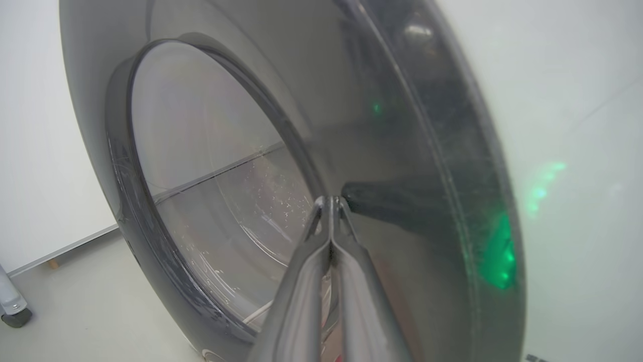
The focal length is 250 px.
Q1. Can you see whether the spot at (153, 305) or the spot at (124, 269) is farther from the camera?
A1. The spot at (124, 269)

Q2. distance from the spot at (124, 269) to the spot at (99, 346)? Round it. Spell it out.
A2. Thirty centimetres

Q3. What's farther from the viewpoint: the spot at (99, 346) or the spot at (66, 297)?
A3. The spot at (66, 297)

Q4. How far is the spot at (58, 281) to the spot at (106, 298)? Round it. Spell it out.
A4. Twenty-four centimetres

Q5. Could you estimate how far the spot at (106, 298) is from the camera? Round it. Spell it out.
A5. Seventy centimetres

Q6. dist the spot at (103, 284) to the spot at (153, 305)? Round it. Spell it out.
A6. Twenty-three centimetres

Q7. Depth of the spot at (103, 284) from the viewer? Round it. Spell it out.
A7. Seventy-five centimetres

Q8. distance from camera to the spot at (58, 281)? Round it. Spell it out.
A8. Seventy-six centimetres

